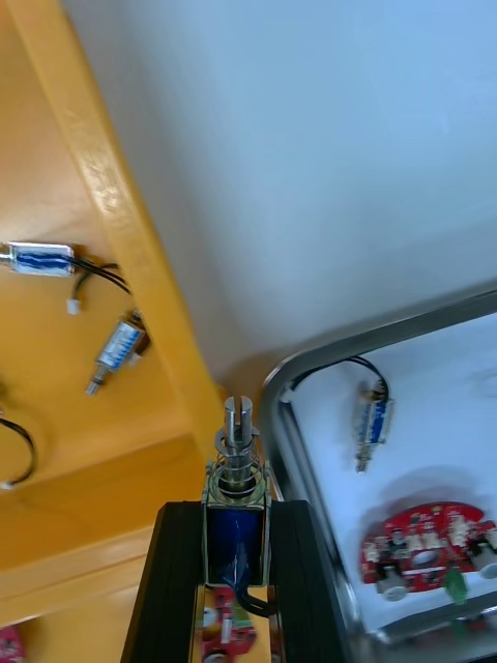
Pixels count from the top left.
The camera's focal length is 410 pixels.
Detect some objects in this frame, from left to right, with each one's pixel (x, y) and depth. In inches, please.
- red circuit board: [229, 633]; 11.2 in
- red circuit board: [422, 541]; 10.1 in
- metal tray: [437, 630]; 11.2 in

